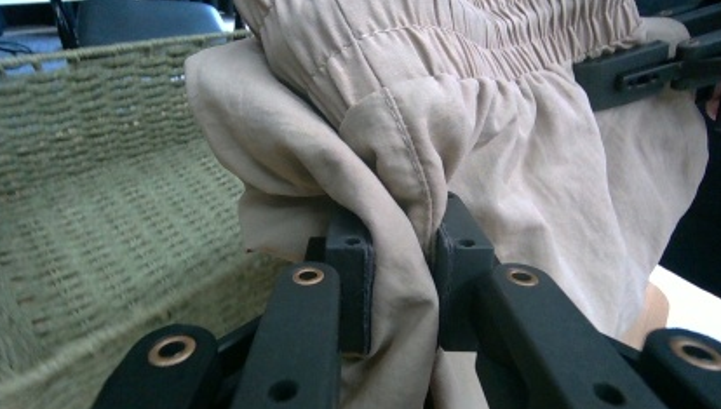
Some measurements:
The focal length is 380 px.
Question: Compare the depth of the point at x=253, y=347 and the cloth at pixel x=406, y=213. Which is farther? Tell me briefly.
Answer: The cloth at pixel x=406, y=213 is deeper.

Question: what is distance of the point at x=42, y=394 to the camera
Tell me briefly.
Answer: Looks like 5.8 in.

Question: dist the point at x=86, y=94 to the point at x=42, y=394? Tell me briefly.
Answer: Approximately 10.5 in.

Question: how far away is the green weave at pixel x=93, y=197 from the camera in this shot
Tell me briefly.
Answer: Around 13.5 in.

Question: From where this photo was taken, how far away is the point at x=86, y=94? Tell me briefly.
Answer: Depth: 12.6 in.

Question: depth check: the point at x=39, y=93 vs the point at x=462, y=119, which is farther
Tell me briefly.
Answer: The more distant is the point at x=39, y=93.

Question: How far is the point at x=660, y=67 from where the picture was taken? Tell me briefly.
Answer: I'd estimate 6.7 in.

